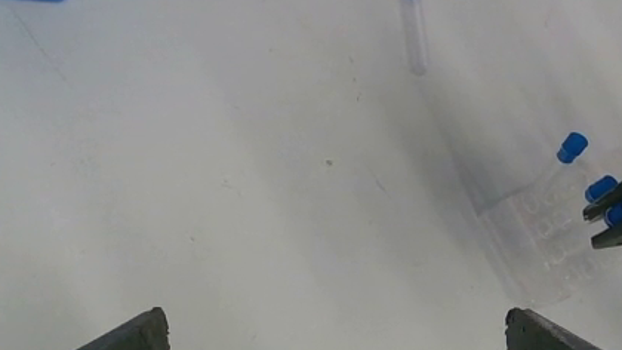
Measured at the fingertips, my distance to the loose tube is 14.2 in.
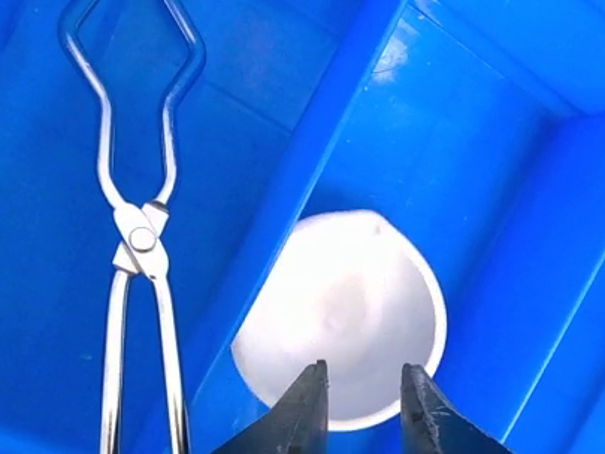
Measured at the fingertips, my distance to the small white round dish at <351, 306> is 1.7 in.
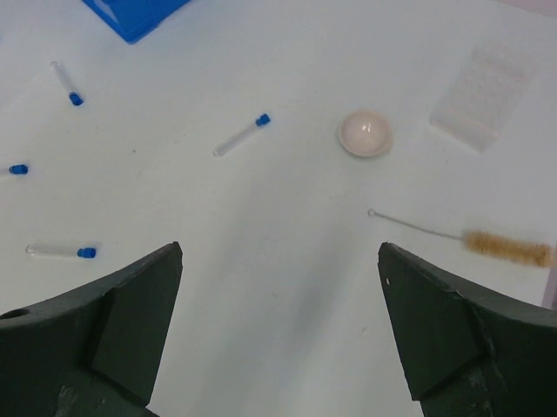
Measured at the fingertips, my distance to the white dish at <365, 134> is 13.0 in.
